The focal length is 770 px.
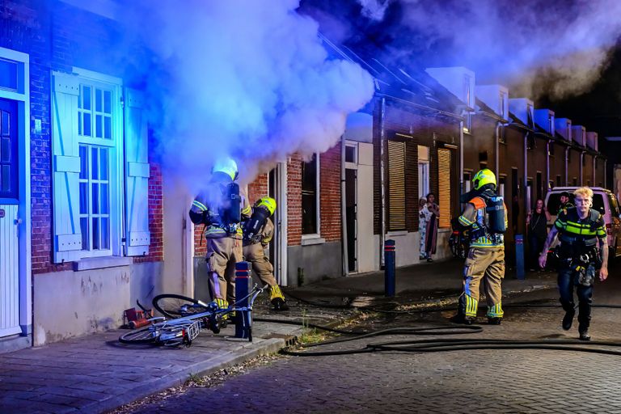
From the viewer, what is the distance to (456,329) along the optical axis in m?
9.41

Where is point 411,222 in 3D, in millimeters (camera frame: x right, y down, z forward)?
(2557, 400, 19594)

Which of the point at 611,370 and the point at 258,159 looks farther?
the point at 258,159

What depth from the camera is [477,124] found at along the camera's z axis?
83.1ft

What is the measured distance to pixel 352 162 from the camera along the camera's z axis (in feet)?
54.9

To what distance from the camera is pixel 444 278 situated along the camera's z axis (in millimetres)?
16047

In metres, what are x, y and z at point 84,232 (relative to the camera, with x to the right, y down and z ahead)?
(-2.74, 0.31, 9.35)

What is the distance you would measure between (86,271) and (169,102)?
243 cm

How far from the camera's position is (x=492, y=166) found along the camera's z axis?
86.7 ft

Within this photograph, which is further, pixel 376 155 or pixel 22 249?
pixel 376 155

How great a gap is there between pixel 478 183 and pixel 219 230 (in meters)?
3.36

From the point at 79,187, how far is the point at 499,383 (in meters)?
5.39

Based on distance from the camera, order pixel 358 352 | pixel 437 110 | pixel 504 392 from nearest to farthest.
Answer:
pixel 504 392
pixel 358 352
pixel 437 110

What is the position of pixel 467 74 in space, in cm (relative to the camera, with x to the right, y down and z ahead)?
(510, -429, 2503)

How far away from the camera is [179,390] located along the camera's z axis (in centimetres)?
662

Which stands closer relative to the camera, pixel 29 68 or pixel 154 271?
pixel 29 68

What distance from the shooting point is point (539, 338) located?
8852 mm

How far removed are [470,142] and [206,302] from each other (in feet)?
49.5

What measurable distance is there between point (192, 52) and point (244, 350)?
3656 mm

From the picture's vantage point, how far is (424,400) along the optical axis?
238 inches

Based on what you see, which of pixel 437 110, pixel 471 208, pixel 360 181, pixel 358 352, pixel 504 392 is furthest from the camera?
pixel 437 110

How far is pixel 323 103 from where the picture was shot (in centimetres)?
1070

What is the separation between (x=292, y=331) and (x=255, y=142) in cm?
272
